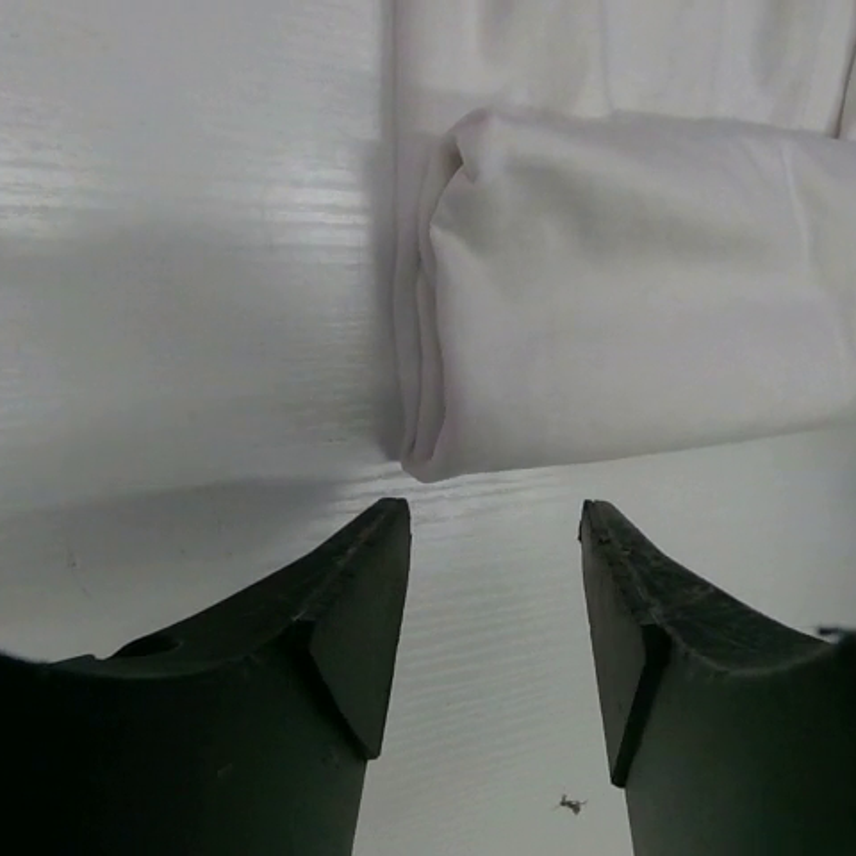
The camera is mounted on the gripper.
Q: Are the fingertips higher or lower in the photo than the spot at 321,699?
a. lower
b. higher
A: b
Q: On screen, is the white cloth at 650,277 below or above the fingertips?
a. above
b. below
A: a
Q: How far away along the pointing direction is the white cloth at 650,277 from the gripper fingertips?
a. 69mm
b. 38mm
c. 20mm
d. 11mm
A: a
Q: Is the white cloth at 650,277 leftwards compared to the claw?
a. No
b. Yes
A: a
